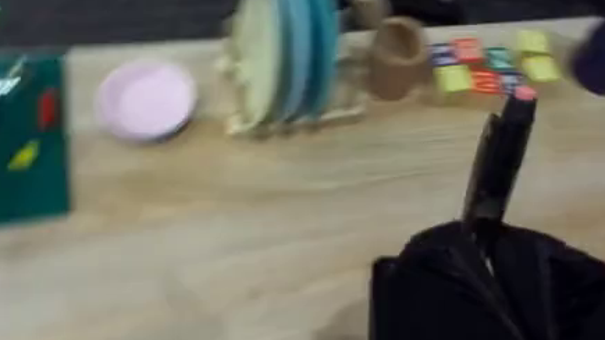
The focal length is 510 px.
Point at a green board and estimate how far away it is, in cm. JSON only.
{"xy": [10, 138], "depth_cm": 42.4}
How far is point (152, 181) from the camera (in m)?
0.438
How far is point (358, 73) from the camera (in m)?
0.526
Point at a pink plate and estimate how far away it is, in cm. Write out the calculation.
Location: (148, 101)
Edge pixels: (95, 100), (196, 100)
Size in pixels = 196 − 95 = 101 px
Actual size ≈ 8.6 cm
Depth = focal length × actual size ÷ size in pixels = 510 × 8.6 ÷ 101 = 43.4 cm
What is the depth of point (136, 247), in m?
0.412
